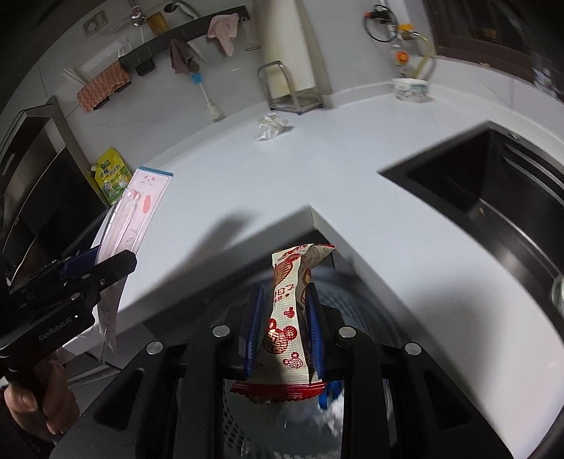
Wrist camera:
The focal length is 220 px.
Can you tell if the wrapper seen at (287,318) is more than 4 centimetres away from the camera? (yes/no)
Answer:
yes
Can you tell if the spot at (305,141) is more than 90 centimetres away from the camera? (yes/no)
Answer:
no
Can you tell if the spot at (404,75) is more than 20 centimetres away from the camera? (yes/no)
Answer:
yes
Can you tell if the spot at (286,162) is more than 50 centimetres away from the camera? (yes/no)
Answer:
no
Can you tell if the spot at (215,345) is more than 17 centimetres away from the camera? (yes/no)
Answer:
no
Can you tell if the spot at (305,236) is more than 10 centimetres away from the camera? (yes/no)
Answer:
yes
